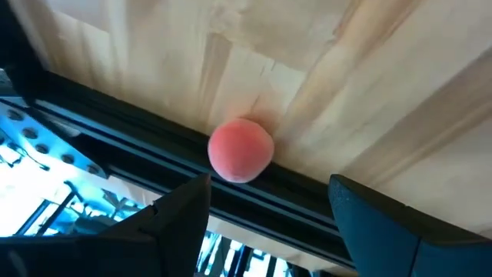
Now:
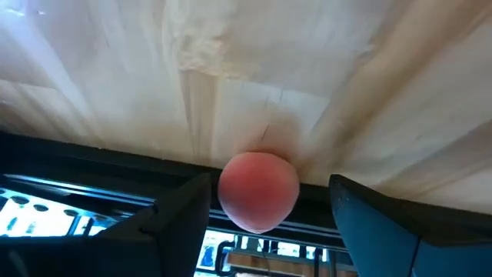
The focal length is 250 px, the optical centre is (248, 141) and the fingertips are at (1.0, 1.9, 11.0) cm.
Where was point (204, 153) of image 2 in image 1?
[202, 118]
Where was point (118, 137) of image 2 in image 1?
[138, 90]
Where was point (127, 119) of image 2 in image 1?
[153, 73]
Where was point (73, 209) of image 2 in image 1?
[73, 154]
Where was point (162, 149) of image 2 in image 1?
[170, 108]
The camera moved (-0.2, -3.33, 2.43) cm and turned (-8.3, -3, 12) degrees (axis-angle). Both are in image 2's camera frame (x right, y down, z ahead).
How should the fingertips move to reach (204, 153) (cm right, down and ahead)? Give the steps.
Match in image 1: (202, 118)
Lens distortion: small
Corrected for the turn = (202, 118) rotated by (8.3, 3, -12) degrees = (207, 90)
Disparity in y = 90 - 153 = -63 px
Pixels from centre = 90 - 141 = -51 px
Depth = (focal length · move down - pixels from centre · move ahead) / disparity = (250 · (-3.33) - (-51) · 2.43) / (-63) = (-832.5 - (-123.93)) / (-63) = -708.57 / (-63) = 11.2 cm
Right of the camera = (x - centre x) · depth / focal length = (204 - 248) · 11.2 / 250 = -2.0 cm
Down from the camera = (y - centre y) · depth / focal length = (153 - 141) · 11.2 / 250 = 0.5 cm
From the fingertips = (right, down, depth) - fingertips = (-2.0, 0.5, 11.2) - (1.0, 1.9, 11.0) = (-3.0, -1.4, 0.2) cm
Between the fingers? maybe
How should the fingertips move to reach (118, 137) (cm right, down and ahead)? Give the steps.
Match in image 1: (138, 90)
Lens distortion: small
Corrected for the turn = (138, 90) rotated by (8.3, 3, -12) degrees = (138, 76)
Disparity in y = 76 - 137 = -61 px
Pixels from centre = 76 - 141 = -65 px
Depth = (focal length · move down - pixels from centre · move ahead) / disparity = (250 · (-3.33) - (-65) · 2.43) / (-61) = (-832.5 - (-157.95)) / (-61) = -674.55 / (-61) = 11.1 cm
Right of the camera = (x - centre x) · depth / focal length = (118 - 248) · 11.1 / 250 = -5.8 cm
Down from the camera = (y - centre y) · depth / focal length = (137 - 141) · 11.1 / 250 = -0.2 cm
From the fingertips = (right, down, depth) - fingertips = (-5.8, -0.2, 11.1) - (1.0, 1.9, 11.0) = (-6.8, -2.1, 0.1) cm
Between the fingers? no
